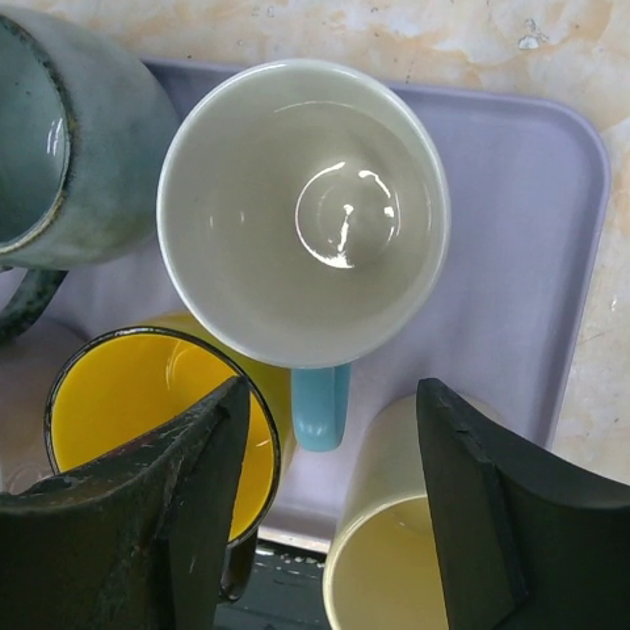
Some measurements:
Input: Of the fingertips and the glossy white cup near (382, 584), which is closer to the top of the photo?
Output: The fingertips.
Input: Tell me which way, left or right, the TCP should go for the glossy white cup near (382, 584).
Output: Right.
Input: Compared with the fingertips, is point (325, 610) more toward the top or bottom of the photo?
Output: Bottom.
